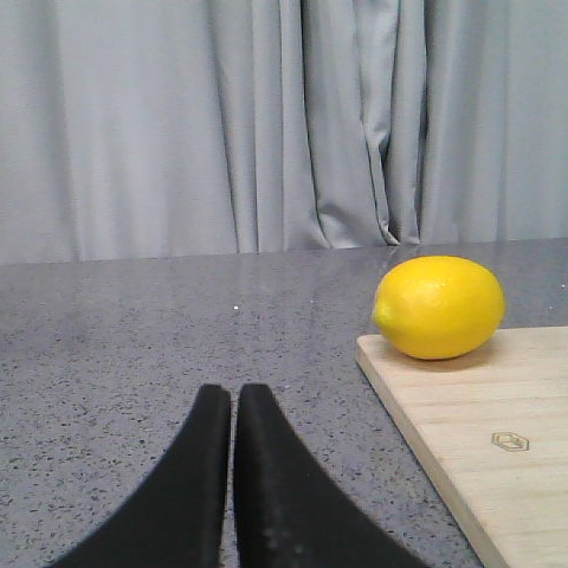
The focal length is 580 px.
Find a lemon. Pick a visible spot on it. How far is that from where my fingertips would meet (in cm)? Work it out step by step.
Where the fingertips would meet: at (232, 426), depth ≈ 11.6 cm
Lemon: at (440, 307), depth ≈ 34.1 cm
Ahead = object depth − fingertip depth = 34.1 − 11.6 = 22.5 cm
Right of the fingertips ≈ 12.0 cm
Down from the fingertips ≈ -0.6 cm
Total distance = √(ahead² + right² + down²) = √(22.5² + 12.0² + (-0.6)²) = 25.5 cm
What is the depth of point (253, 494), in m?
0.08
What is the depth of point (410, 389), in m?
0.34
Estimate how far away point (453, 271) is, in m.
0.35
